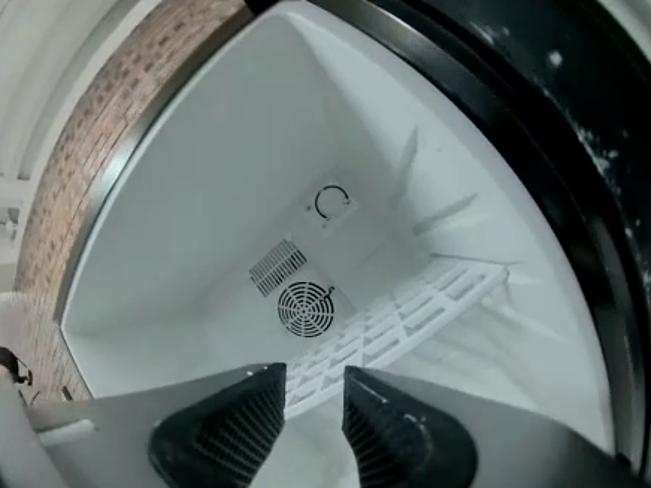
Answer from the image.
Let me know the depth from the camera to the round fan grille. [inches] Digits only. 12
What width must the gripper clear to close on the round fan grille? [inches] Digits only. 3
